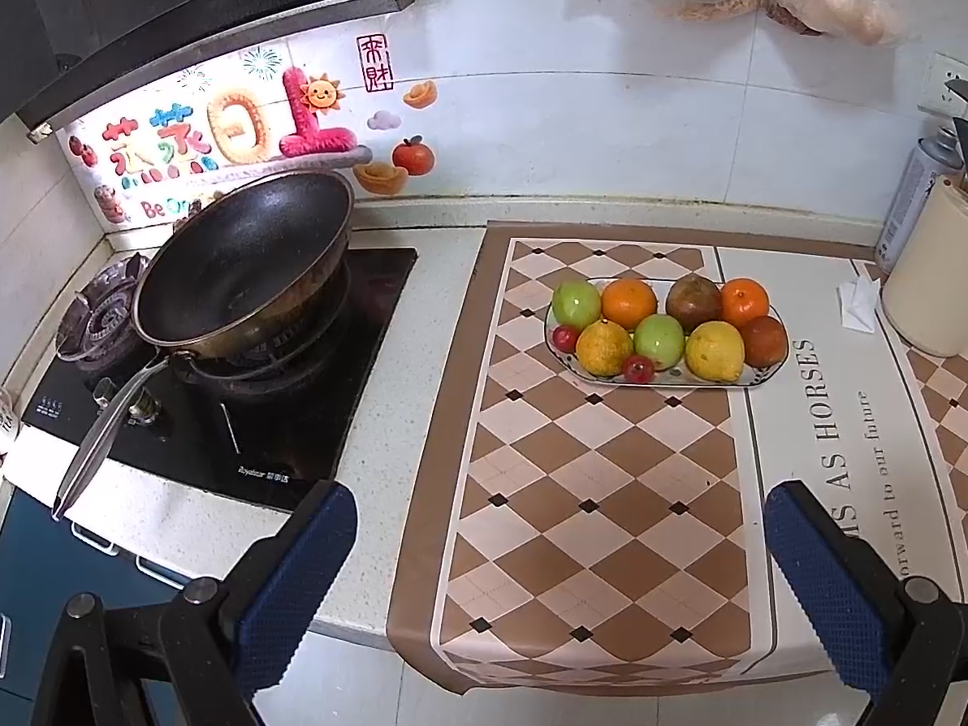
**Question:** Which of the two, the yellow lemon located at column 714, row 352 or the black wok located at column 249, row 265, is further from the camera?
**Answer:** It would be the black wok.

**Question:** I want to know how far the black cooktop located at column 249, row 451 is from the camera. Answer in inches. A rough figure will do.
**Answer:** Depth: 19in.

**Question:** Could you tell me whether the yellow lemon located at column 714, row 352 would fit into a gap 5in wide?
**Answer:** yes

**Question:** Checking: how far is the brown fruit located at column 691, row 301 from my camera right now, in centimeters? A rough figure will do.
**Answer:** It's roughly 53cm from the lens.

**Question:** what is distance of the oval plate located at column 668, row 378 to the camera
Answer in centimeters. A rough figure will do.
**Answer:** Somewhere near 52cm.

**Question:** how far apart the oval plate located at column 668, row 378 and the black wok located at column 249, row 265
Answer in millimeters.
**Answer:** Roughly 561mm in a straight line.

